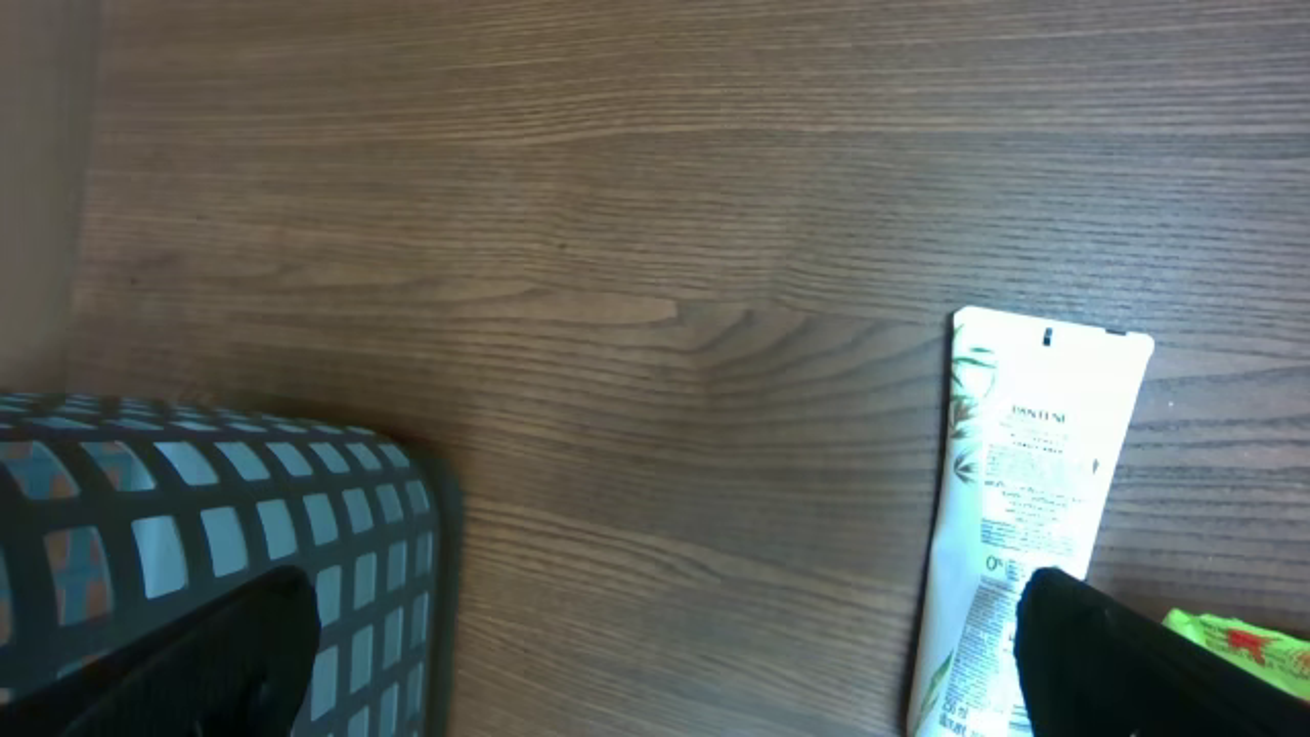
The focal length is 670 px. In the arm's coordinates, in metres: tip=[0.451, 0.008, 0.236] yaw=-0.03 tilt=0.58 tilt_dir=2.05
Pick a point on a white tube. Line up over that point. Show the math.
White tube: at (1044, 371)
Going straight down, the gripper lands at: (803, 461)
Offset right in the image ≈ 0.102 m
Offset up in the image ≈ 0.043 m
Image right, in the arm's axes = (cos(yaw), sin(yaw)) = (cos(-0.03), sin(-0.03)) = (1.000, -0.030)
Image up, in the arm's axes = (-sin(yaw), cos(yaw)) = (0.030, 1.000)
Move = offset right × image right + offset up × image up = 0.102 × (1.000, -0.030) + 0.043 × (0.030, 1.000) = (0.103, 0.040) m
Goal = tip + move = (0.451, 0.008) + (0.103, 0.040) = (0.554, 0.048) m
Length of the move = √(0.103² + 0.040²) = 0.110 m
Lined up before moving (within 0.02 m)? 0.110 ≥ 0.02, so no
